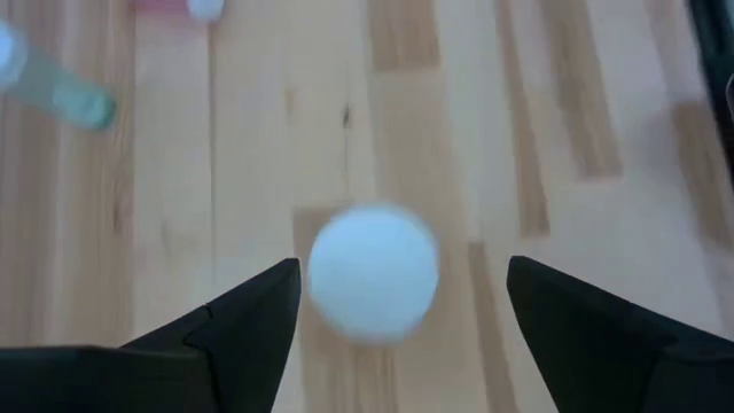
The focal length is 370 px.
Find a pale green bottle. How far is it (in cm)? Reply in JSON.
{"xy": [37, 82], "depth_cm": 16.5}
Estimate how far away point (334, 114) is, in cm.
20.6
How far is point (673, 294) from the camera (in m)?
0.184
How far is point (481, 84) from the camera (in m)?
0.205
